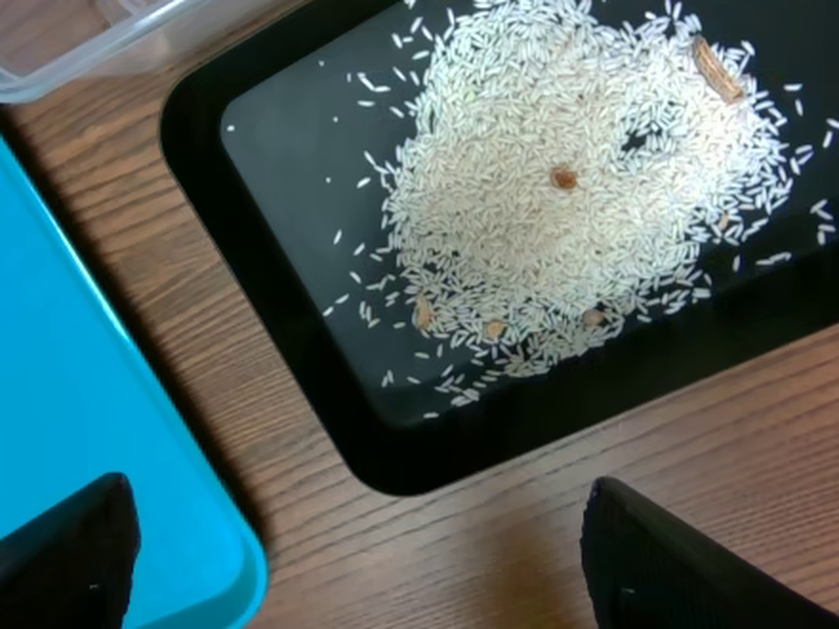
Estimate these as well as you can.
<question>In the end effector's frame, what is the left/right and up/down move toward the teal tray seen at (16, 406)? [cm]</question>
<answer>The in-plane displacement from the gripper axis to the teal tray seen at (16, 406) amounts to 17.0 cm left and 11.1 cm down.</answer>
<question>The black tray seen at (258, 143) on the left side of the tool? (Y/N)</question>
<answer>Y</answer>
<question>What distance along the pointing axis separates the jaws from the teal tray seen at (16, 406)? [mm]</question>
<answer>178 mm more.</answer>
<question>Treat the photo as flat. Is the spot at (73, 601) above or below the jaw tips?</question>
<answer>The spot at (73, 601) appears below the jaw tips in the photo.</answer>
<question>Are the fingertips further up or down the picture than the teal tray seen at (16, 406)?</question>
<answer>The fingertips are further down in the picture.</answer>
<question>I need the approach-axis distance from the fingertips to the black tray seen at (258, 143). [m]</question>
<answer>The black tray seen at (258, 143) is 0.190 m ahead.</answer>
